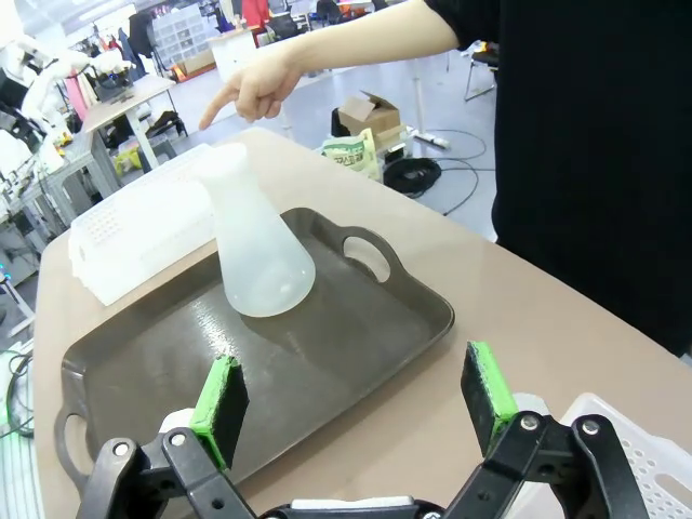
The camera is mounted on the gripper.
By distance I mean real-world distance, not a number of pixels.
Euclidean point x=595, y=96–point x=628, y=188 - 93 mm.
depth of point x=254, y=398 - 340 mm.
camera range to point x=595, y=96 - 284 mm.
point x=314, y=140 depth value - 2971 mm.
